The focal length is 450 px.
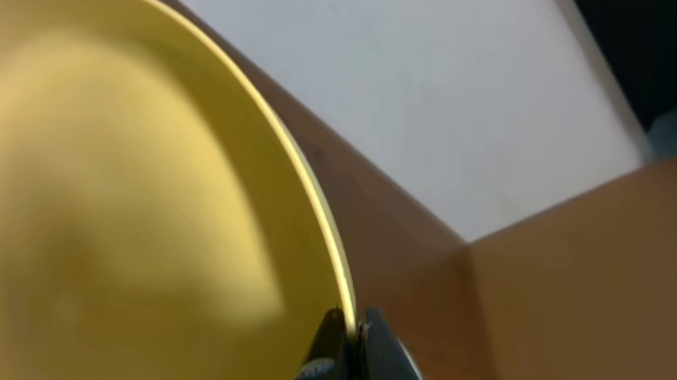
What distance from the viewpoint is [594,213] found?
791mm

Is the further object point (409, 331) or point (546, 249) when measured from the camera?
point (546, 249)

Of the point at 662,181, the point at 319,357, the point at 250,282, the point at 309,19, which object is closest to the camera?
the point at 319,357

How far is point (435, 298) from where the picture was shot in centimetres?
72.3

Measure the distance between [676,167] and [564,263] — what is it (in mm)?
245

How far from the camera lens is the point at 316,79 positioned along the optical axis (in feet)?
2.180

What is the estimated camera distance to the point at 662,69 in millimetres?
672

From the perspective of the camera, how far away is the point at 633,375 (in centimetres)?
62.4

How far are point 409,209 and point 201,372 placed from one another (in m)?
0.708

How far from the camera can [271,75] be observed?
0.658 metres

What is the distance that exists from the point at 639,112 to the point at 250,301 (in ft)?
2.683

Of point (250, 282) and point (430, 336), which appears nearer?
point (250, 282)

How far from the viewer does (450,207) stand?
0.857 m

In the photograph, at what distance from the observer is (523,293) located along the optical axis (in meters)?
0.797

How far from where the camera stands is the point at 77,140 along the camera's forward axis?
13.6 cm

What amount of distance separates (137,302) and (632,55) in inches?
29.99

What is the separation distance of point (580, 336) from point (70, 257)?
752mm

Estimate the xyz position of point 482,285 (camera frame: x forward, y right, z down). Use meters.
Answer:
(0.860, 0.278, 0.184)

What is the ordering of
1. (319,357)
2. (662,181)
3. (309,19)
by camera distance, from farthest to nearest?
(662,181)
(309,19)
(319,357)

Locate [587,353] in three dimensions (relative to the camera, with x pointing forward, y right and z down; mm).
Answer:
(677, 381, 250)

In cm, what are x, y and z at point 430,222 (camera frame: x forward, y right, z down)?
(86.4, 17.8, 6.2)

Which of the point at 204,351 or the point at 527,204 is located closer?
the point at 204,351

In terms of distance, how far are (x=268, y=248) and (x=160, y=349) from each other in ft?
0.175
